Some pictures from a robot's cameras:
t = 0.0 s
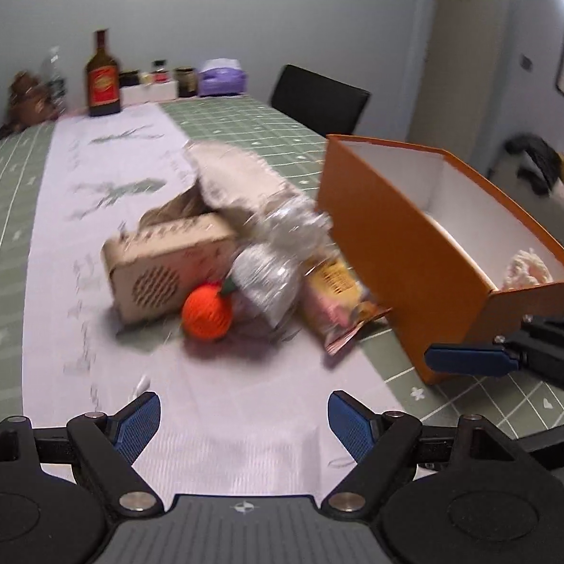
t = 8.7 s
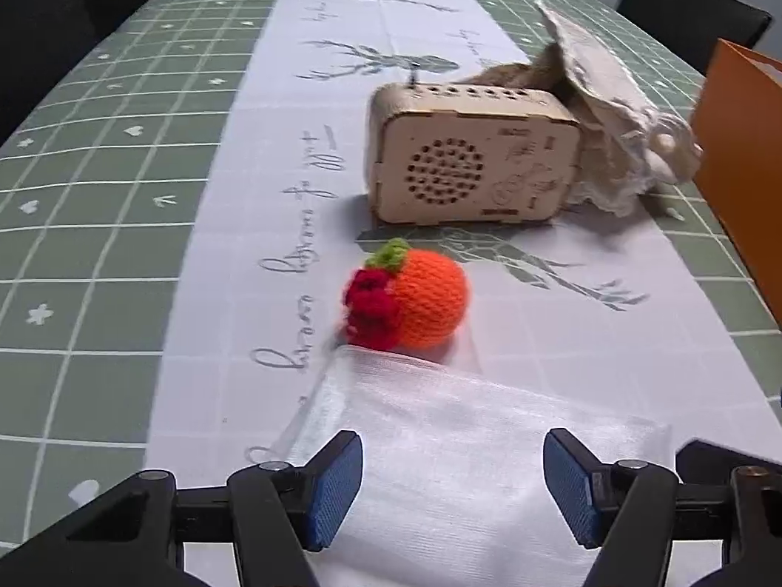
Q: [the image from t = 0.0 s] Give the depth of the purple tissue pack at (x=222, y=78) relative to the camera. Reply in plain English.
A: I'd estimate 920 millimeters.
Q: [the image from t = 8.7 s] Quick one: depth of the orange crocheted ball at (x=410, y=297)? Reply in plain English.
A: Looks like 220 millimeters.
